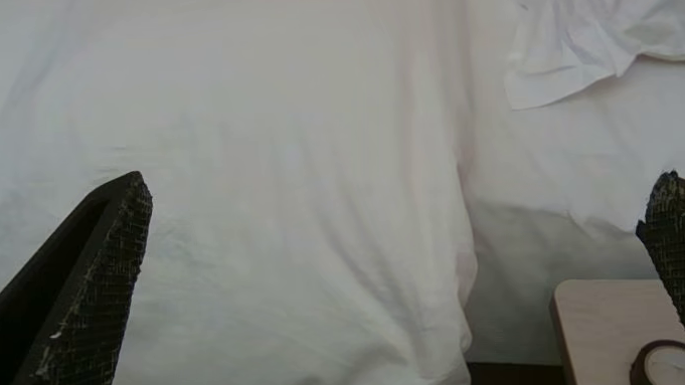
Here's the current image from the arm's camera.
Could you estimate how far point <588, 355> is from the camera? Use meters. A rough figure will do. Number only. 0.48
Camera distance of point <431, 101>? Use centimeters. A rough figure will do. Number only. 50
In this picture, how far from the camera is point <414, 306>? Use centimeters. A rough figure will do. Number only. 45
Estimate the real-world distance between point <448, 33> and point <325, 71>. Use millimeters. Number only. 126
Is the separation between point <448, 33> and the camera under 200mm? no
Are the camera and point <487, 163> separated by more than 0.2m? yes
